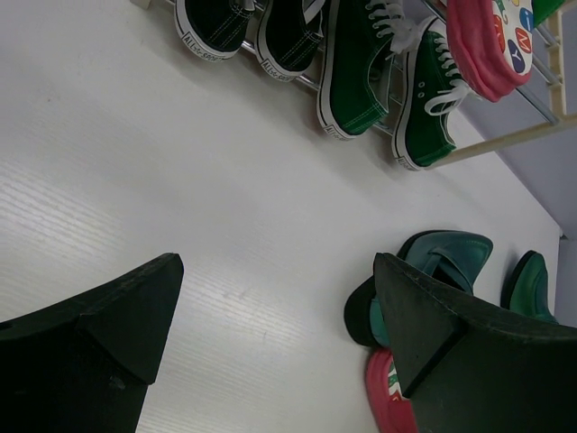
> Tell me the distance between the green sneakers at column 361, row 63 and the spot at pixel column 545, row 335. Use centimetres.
38.8 cm
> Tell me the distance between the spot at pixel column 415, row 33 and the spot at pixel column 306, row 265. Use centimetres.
28.1 cm
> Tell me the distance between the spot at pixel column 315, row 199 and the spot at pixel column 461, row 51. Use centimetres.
21.9 cm
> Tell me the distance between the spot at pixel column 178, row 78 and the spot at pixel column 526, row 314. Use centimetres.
66.7 cm
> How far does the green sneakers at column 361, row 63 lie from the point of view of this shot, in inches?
15.5 in
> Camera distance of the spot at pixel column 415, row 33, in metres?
0.375 m
